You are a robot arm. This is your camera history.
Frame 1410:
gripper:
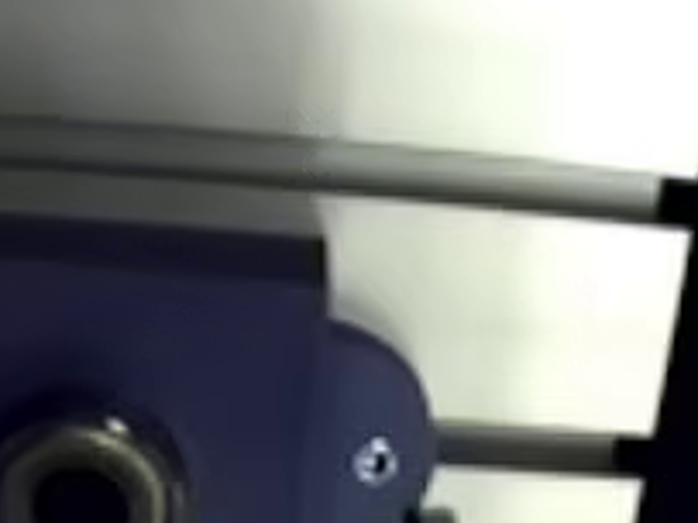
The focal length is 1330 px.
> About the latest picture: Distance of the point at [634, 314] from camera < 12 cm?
No.
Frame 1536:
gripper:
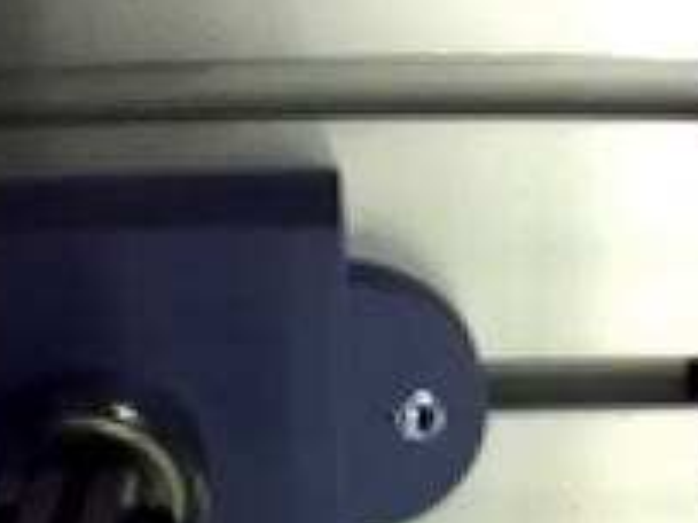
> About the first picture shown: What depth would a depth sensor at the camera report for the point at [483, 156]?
22.8 cm.
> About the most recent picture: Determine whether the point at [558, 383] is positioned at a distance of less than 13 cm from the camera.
No.
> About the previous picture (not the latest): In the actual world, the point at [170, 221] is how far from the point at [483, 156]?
5.5 cm.
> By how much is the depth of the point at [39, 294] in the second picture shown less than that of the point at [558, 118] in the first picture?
3.9 cm.
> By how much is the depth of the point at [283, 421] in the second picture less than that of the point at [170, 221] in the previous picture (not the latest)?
3.7 cm.
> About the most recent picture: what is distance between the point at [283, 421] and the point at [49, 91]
6.2 cm.
